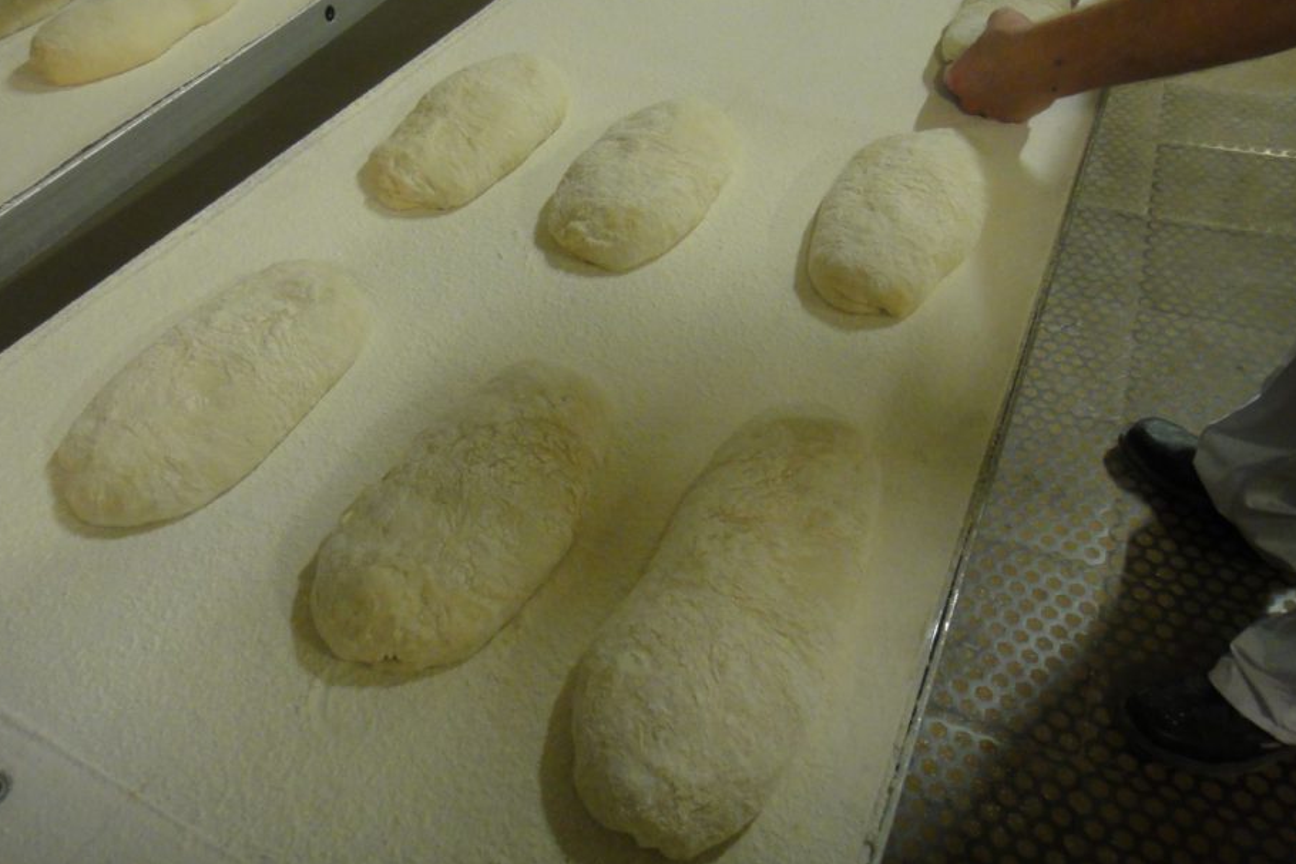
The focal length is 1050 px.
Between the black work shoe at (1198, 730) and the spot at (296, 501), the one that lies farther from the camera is the black work shoe at (1198, 730).
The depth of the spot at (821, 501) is 97.6 cm.
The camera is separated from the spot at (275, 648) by 94.6 cm.
